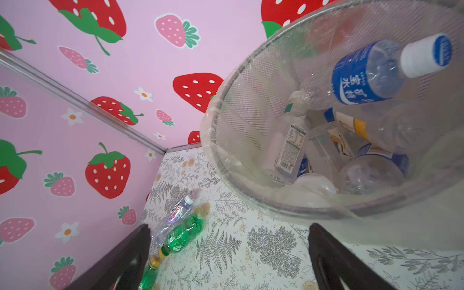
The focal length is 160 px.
Suppose a depth sensor's output is colored so far things are bright and near things are dark. Which of the blue-labelled bottle at (368, 76) or the green bottle at (184, 233) shows up brighter?
=> the green bottle
If the green bottle at (184, 233) were slid straight toward the white cap at (418, 65), would it move left or right across the image?
=> right
If you widened the canvas to add room next to the green bottle at (184, 233) on the side away from the blue-labelled bottle at (368, 76), which edge would you extend, right or left?
=> left
Would someone who claims the blue-labelled bottle at (368, 76) lies right of the image centre be mistaken?
=> no
